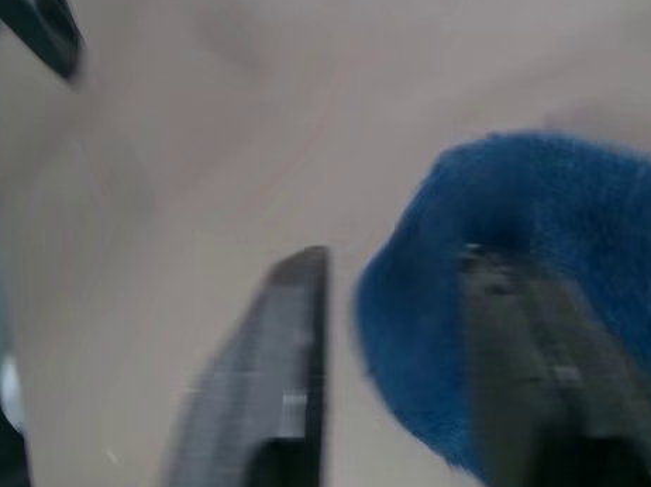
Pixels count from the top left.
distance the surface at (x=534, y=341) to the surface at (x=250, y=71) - 15.7 centimetres
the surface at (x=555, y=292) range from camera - 7.4 centimetres
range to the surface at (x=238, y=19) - 20.2 centimetres
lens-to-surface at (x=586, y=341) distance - 6.7 centimetres
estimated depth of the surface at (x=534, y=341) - 6.8 centimetres
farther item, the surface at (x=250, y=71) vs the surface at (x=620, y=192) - The surface at (x=250, y=71)
